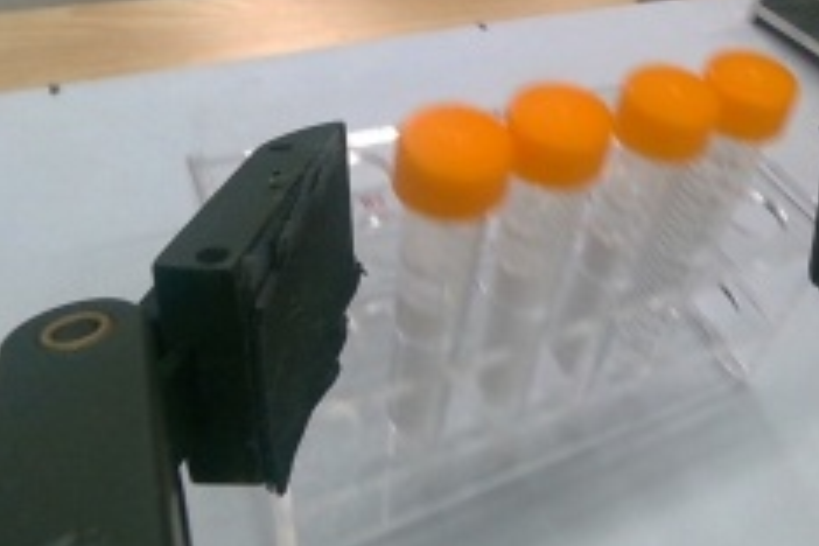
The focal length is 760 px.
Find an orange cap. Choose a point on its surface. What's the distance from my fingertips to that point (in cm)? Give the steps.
Where the fingertips would meet: pixel (574, 178), depth ≈ 11.2 cm
Orange cap: pixel (453, 155), depth ≈ 13.0 cm
Ahead = object depth - fingertip depth = 13.0 - 11.2 = 1.8 cm
Right of the fingertips ≈ -1.9 cm
Down from the fingertips ≈ -0.4 cm
Total distance = √(ahead² + right² + down²) = √(1.8² + (-1.9)² + (-0.4)²) = 2.6 cm
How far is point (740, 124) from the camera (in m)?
0.162
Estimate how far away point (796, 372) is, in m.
0.258
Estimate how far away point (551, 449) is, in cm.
22.3
